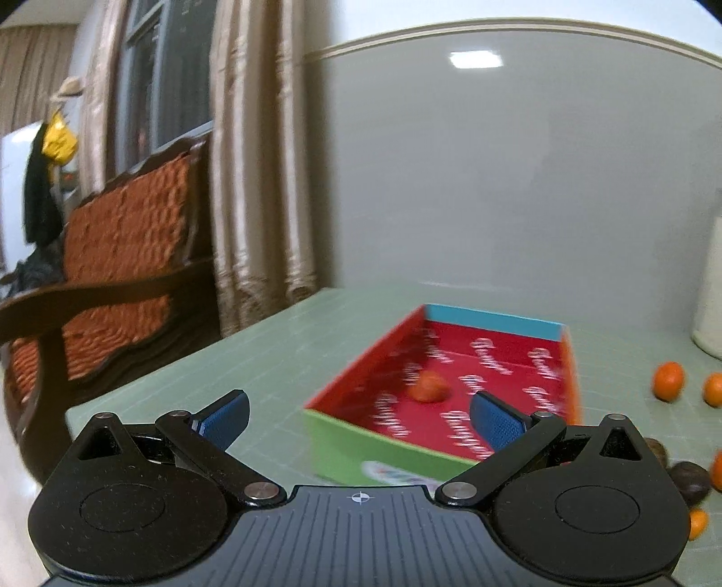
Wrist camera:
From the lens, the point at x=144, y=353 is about 63.6 cm away.
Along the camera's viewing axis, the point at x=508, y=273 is 54.8 cm out.
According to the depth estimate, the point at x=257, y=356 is 39.0 cm from the camera.
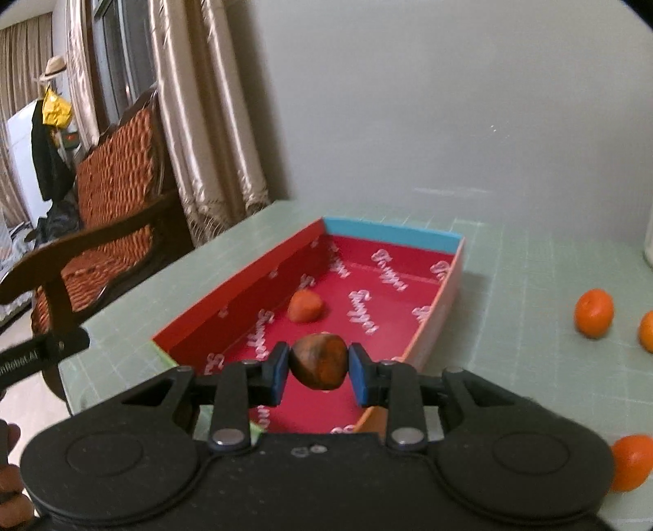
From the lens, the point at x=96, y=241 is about 54.8 cm away.
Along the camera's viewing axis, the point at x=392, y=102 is 44.1 cm out.
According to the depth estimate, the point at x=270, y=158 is 67.0 cm from the camera.
